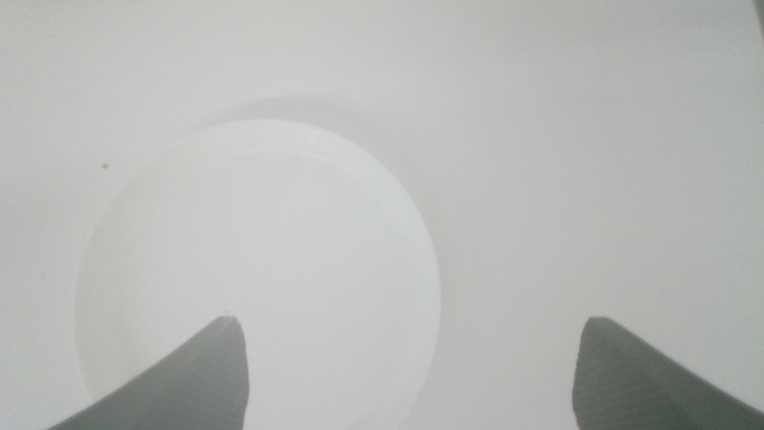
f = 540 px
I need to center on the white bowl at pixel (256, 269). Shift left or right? left
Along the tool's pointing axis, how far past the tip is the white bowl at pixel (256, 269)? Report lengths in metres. 0.161 meters
